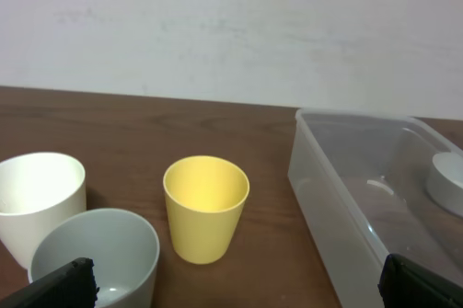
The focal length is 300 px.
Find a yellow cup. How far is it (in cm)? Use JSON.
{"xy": [204, 179], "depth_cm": 30.0}
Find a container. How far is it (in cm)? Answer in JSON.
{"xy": [362, 161], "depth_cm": 42.8}
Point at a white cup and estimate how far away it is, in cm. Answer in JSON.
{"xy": [28, 191], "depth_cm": 26.6}
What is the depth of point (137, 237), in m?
0.222
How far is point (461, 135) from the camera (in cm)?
62.7
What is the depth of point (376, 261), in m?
0.202
